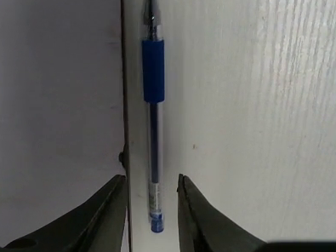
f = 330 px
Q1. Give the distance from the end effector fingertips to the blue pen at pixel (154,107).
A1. 4.2 centimetres

